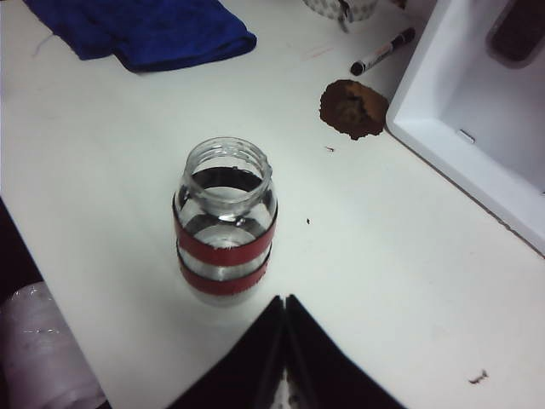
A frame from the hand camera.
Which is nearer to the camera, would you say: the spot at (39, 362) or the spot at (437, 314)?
spot at (39, 362)
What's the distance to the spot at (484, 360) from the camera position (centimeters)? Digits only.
30.0
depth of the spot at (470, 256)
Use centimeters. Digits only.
35.9
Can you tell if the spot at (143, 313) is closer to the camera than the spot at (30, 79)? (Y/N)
Y
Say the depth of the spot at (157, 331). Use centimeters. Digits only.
27.5
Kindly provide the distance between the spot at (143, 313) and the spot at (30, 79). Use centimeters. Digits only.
30.2
